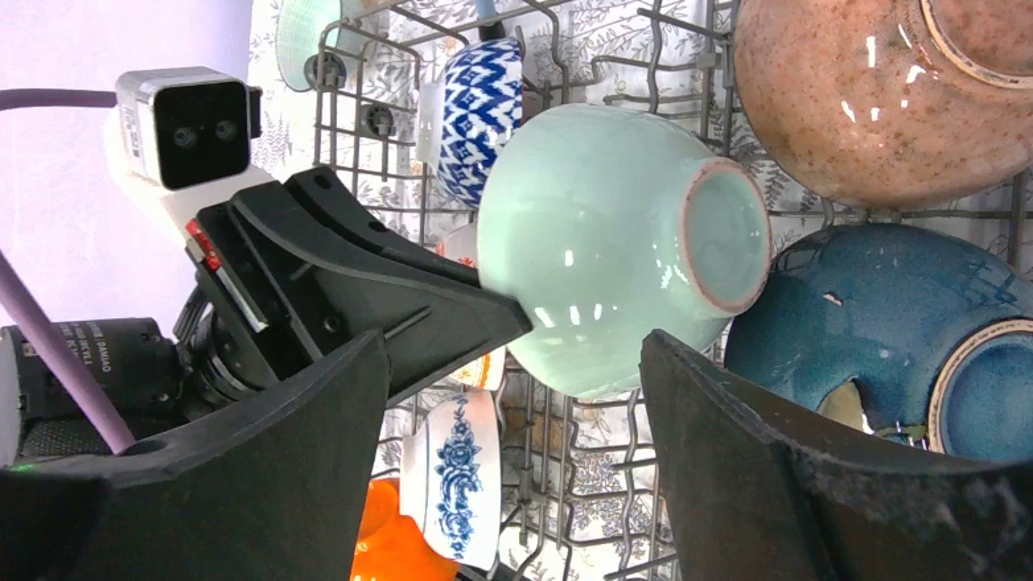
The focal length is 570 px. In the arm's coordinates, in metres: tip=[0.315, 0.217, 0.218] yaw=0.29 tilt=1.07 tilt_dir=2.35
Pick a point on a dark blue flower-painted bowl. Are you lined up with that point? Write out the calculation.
Dark blue flower-painted bowl: pixel (894, 313)
Spot straight below the gripper: (618, 327)
Gap right in the picture ≈ 0.070 m
Gap up in the picture ≈ 0.004 m
Picture right, in the arm's axes = (cos(yaw), sin(yaw)) = (cos(0.29), sin(0.29)) = (0.958, 0.286)
Picture up, in the arm's axes = (-sin(yaw), cos(yaw)) = (-0.286, 0.958)
Move = gap right · picture right + gap up · picture up = 0.070 · (0.958, 0.286) + 0.004 · (-0.286, 0.958) = (0.066, 0.024) m
Goal = tip + move = (0.315, 0.217) + (0.066, 0.024) = (0.381, 0.241) m
Length of the move = √(0.066² + 0.024²) = 0.070 m
Lined up (within 0.02 m)? 0.070 ≥ 0.02, so no
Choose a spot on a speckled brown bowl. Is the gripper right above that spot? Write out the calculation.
Speckled brown bowl: pixel (901, 60)
Spot straight below the gripper: (618, 327)
Gap right in the picture ≈ 0.074 m
Gap up in the picture ≈ 0.086 m
Picture right, in the arm's axes = (cos(yaw), sin(yaw)) = (cos(0.29), sin(0.29)) = (0.958, 0.286)
Picture up, in the arm's axes = (-sin(yaw), cos(yaw)) = (-0.286, 0.958)
Move = gap right · picture right + gap up · picture up = 0.074 · (0.958, 0.286) + 0.086 · (-0.286, 0.958) = (0.046, 0.104) m
Goal = tip + move = (0.315, 0.217) + (0.046, 0.104) = (0.361, 0.321) m
Length of the move = √(0.046² + 0.104²) = 0.114 m
Lined up (within 0.02 m)? 0.114 ≥ 0.02, so no
